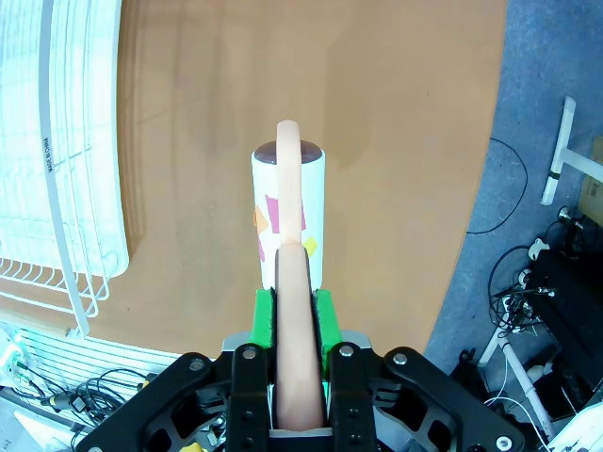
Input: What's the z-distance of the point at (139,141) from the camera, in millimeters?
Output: Roughly 348 mm.
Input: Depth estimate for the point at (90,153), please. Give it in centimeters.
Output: About 34.7 cm.
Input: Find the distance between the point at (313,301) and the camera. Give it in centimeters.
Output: 14.8 cm.
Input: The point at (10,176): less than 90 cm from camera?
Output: Yes.
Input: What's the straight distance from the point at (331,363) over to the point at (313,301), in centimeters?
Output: Close to 4.2 cm.
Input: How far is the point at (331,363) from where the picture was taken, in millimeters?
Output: The depth is 108 mm.
